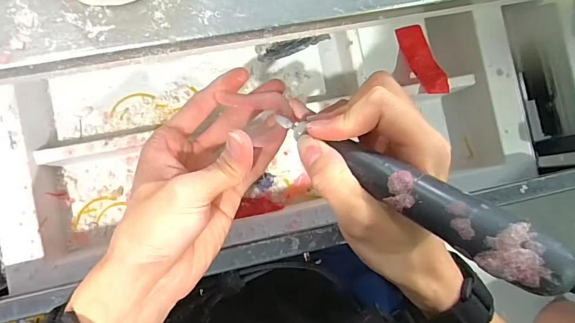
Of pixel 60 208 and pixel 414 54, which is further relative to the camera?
pixel 414 54

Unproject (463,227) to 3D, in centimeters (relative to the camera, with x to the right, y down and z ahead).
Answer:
(7.9, 3.0, 17.3)

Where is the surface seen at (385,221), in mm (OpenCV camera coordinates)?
(52, 32, 206)

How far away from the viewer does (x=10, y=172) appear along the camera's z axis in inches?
11.50

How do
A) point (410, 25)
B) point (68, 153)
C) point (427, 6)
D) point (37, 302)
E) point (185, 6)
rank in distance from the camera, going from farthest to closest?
point (410, 25) → point (68, 153) → point (37, 302) → point (427, 6) → point (185, 6)

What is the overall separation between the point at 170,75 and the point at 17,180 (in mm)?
146

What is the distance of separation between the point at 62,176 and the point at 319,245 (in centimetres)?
22.6

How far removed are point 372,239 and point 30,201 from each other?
0.843ft

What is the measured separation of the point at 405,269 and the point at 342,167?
7.3 cm

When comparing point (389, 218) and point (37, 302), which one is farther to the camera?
point (37, 302)

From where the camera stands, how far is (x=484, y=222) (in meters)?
0.171

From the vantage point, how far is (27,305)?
0.809 feet

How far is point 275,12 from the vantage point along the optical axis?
18.7cm

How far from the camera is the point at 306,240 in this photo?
27.1 centimetres

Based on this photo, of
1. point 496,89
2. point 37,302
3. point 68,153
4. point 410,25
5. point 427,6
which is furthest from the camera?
point 410,25

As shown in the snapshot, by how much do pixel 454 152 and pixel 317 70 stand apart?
16.1 cm

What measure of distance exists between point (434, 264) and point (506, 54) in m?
0.233

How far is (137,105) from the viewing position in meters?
0.341

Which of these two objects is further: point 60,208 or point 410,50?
point 410,50

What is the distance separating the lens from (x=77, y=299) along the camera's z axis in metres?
0.216

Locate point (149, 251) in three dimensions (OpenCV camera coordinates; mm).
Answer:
(-75, 49, 209)

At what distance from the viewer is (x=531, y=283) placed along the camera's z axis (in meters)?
0.160

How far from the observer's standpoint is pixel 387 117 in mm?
195
